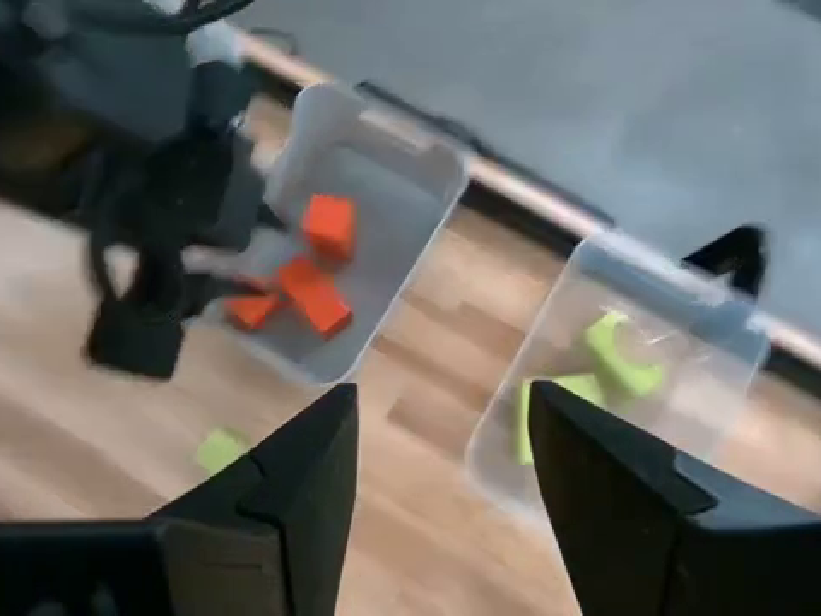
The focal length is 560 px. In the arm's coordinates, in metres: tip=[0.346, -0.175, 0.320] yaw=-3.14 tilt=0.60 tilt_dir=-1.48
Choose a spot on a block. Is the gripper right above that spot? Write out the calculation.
Block: at (329, 214)
Where the gripper would land: (437, 433)
Gap right in the image ≈ -0.078 m
Gap up in the image ≈ 0.154 m
Image right, in the arm's axes = (cos(yaw), sin(yaw)) = (cos(-3.14), sin(-3.14)) = (-1.000, -0.002)
Image up, in the arm's axes = (-sin(yaw), cos(yaw)) = (0.002, -1.000)
Move = gap right * image right + gap up * image up = -0.078 * (-1.000, -0.002) + 0.154 * (0.002, -1.000) = (0.078, -0.154) m
New position = tip + move = (0.346, -0.175) + (0.078, -0.154) = (0.424, -0.329) m
Length of the move = sqrt(0.078^2 + (-0.154)^2) = 0.173 m
Lined up (within 0.02 m)? 0.173 >= 0.02, so no
